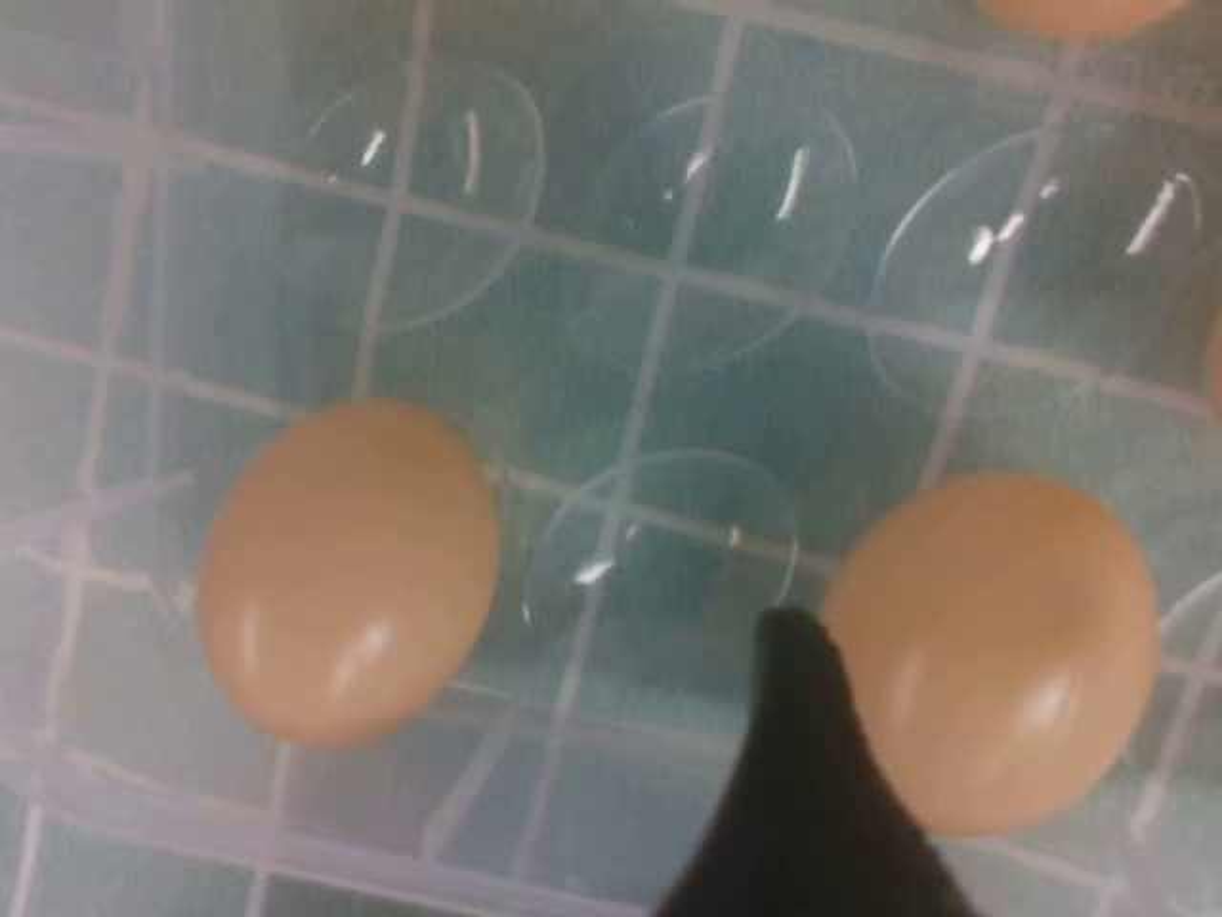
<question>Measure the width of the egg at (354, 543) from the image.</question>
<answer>2.0 inches</answer>
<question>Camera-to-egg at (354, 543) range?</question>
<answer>6.6 inches</answer>
